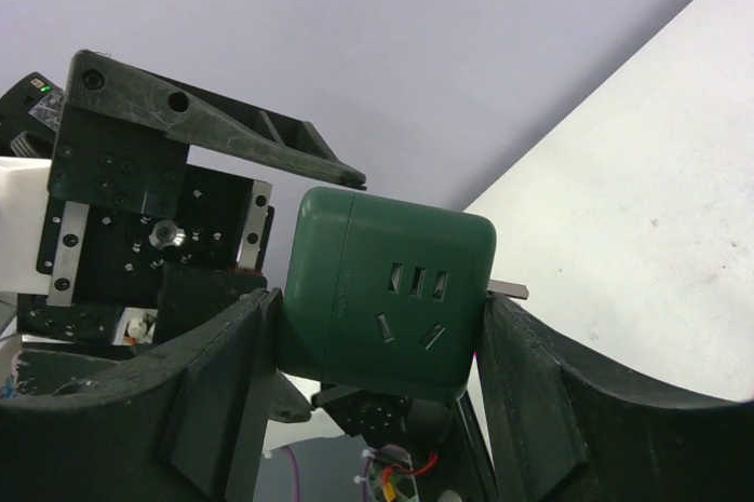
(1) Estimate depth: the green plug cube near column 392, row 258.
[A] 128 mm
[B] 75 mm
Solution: A
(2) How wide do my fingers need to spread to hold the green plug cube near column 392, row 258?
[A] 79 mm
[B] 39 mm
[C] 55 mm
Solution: C
